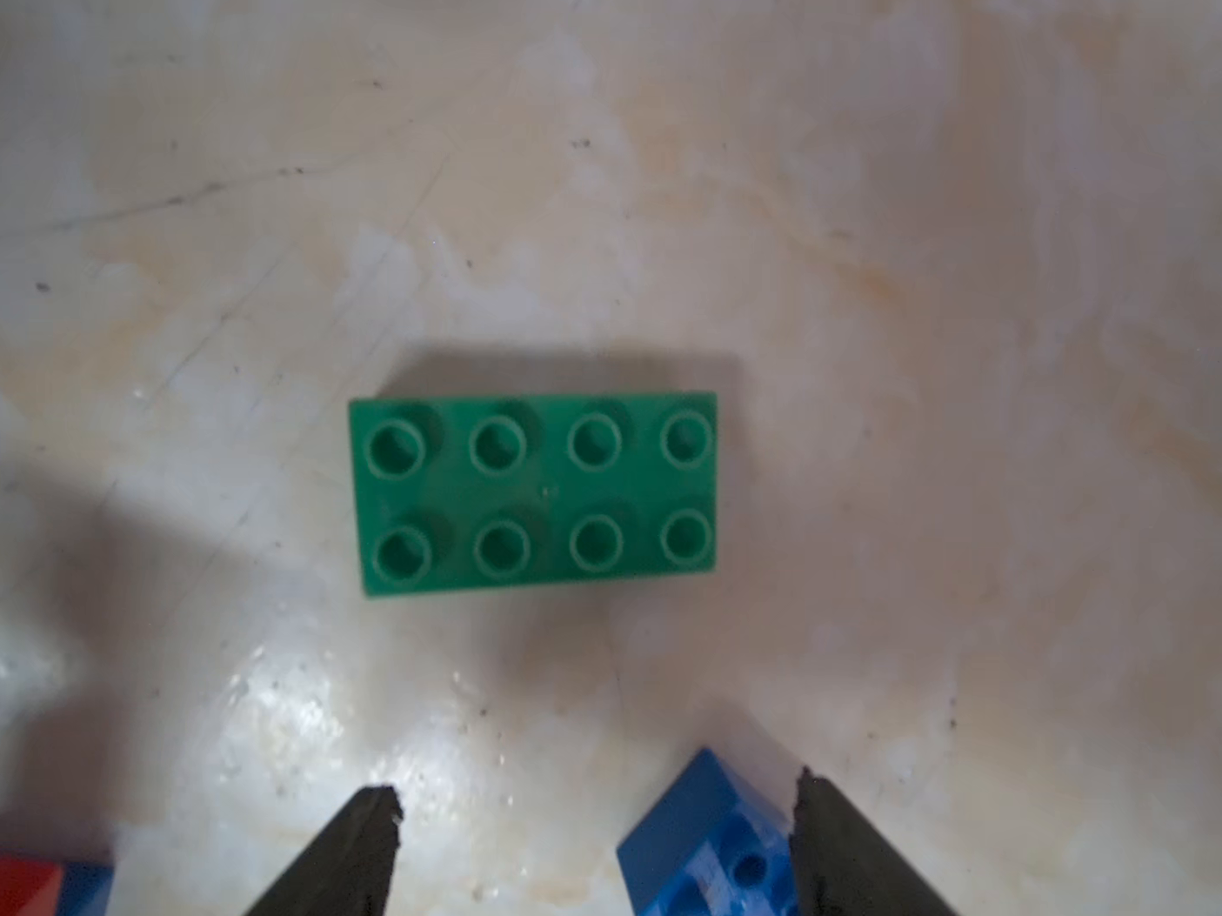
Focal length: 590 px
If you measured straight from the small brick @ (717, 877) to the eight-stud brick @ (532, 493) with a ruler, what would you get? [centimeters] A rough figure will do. 8 centimetres
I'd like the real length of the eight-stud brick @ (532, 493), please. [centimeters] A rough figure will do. 6 centimetres
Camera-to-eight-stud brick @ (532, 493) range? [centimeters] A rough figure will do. 10 centimetres
